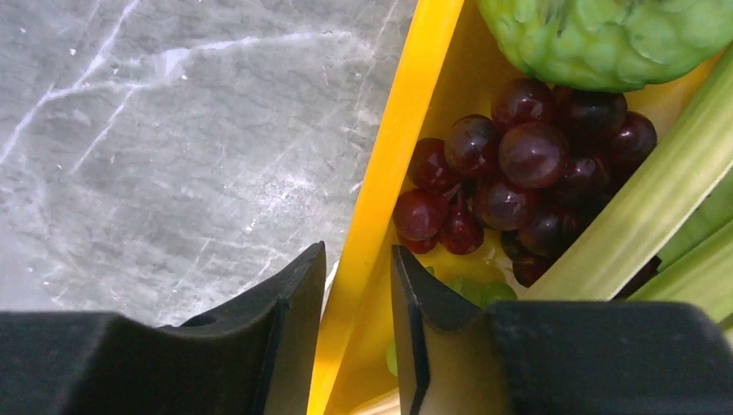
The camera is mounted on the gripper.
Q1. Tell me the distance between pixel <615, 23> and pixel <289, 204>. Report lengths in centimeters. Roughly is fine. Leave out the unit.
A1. 15

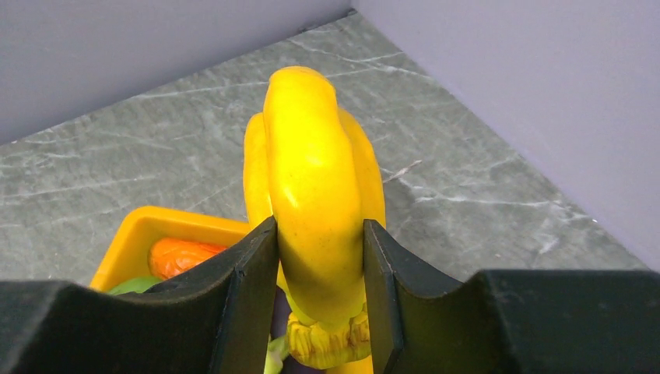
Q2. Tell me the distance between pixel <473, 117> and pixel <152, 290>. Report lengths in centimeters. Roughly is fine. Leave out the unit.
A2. 47

